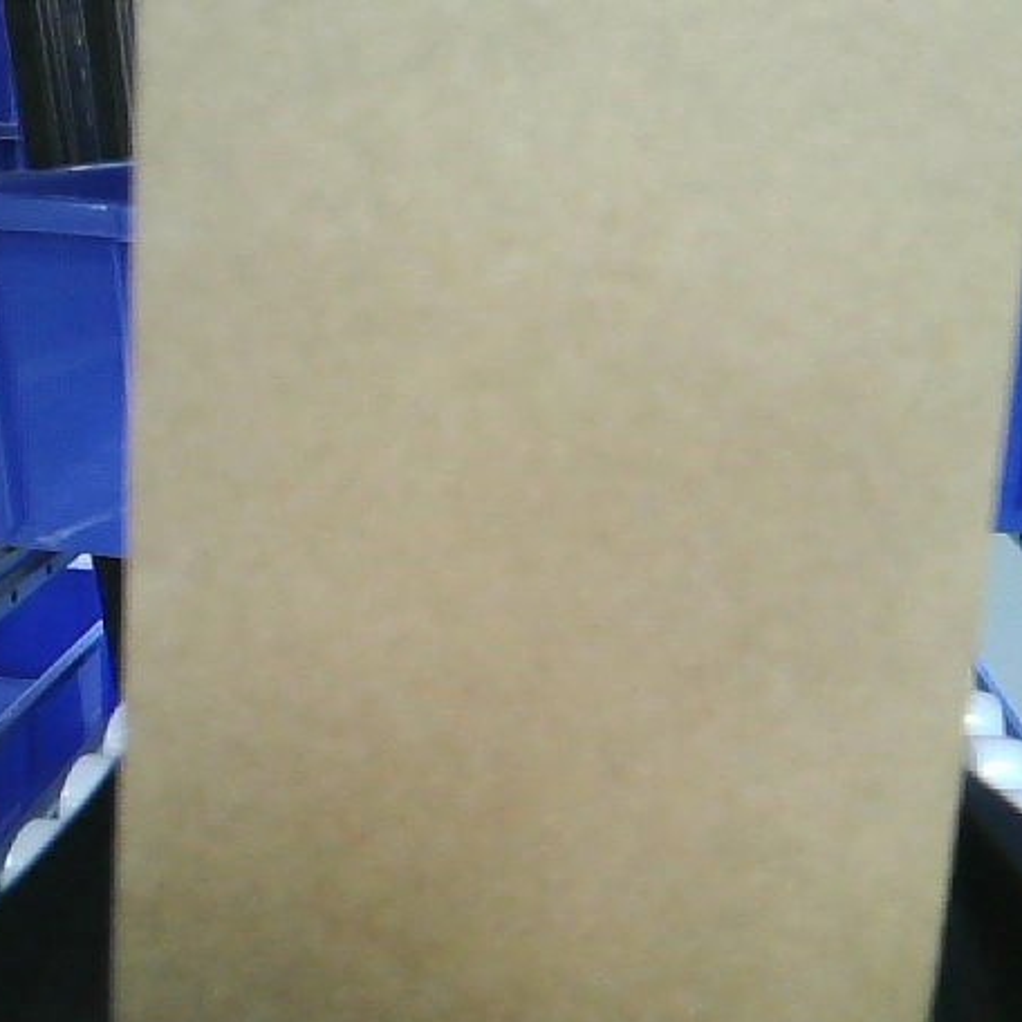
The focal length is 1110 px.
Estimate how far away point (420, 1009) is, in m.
0.075
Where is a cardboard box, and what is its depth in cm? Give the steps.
Pixel: (572, 539)
Edge pixels: (128, 526), (984, 547)
Size in pixels = sqrt((984 - 128)^2 + (547 - 526)^2) = 856 px
True size: about 5.5 cm
Distance from the camera = focal length * true size / size in pixels = 1110 * 5.5 / 856 = 7.1 cm
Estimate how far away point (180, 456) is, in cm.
7.2
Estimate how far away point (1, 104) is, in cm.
93.8
